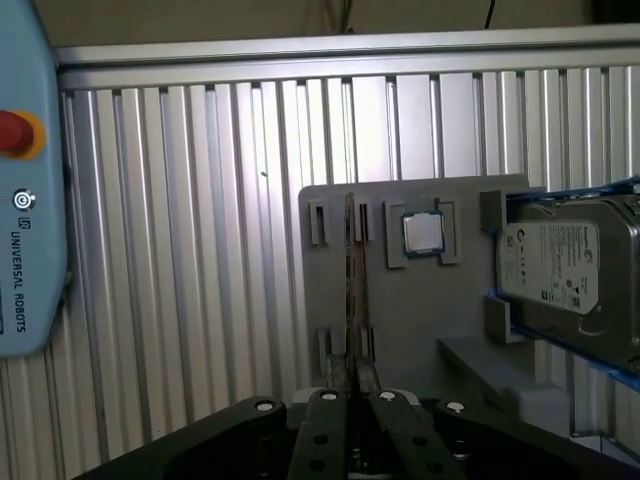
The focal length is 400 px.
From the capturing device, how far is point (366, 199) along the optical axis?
33.9cm

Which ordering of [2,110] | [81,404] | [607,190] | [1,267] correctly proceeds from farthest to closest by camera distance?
1. [81,404]
2. [1,267]
3. [2,110]
4. [607,190]

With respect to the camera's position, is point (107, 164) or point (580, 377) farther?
point (580, 377)

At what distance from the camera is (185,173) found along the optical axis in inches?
13.50

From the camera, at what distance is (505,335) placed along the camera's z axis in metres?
0.320

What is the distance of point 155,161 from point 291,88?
13.4cm

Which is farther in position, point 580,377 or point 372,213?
point 580,377

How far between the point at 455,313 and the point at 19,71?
0.400 meters

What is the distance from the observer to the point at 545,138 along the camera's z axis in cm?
35.6

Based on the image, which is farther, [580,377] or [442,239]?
[580,377]

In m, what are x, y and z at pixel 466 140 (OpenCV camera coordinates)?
(0.131, -0.093, 0.353)

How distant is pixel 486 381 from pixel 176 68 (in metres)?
0.346

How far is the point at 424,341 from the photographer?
13.89 inches

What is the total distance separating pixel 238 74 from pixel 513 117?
24.8 cm

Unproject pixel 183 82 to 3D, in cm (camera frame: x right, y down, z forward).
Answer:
(-11.8, -14.0, 33.8)

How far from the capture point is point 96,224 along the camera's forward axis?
1.121 ft

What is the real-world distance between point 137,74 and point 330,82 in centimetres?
16.6

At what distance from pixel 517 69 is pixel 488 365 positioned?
26.0cm

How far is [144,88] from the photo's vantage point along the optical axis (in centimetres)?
33.7

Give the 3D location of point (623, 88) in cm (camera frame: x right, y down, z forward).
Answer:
(27.7, -14.3, 35.8)

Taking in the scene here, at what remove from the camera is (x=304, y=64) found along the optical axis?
0.343m

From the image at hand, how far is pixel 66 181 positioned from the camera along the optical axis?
33.7 cm

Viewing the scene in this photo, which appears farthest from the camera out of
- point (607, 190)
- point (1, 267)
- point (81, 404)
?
point (81, 404)
